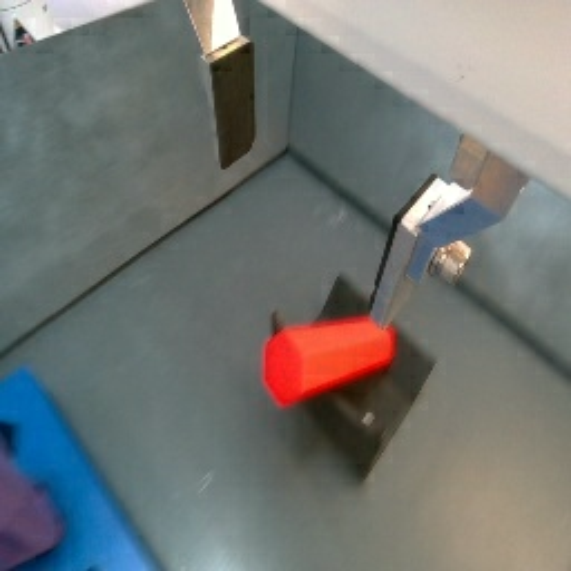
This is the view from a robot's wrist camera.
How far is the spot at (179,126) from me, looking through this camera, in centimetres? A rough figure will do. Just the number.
47

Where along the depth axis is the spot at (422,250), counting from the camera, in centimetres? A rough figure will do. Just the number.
10

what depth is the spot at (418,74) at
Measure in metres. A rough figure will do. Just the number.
0.07

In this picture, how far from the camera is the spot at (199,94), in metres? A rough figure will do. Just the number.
0.48

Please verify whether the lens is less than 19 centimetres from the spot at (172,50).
no

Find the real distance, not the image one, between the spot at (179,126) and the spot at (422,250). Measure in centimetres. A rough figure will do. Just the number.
43

